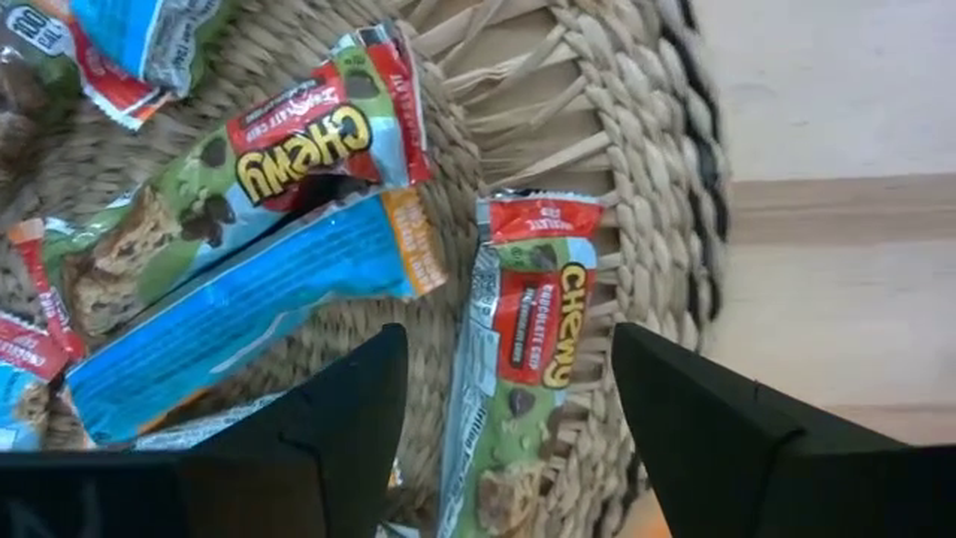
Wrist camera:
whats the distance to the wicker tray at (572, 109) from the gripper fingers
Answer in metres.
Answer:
roughly 0.07 metres
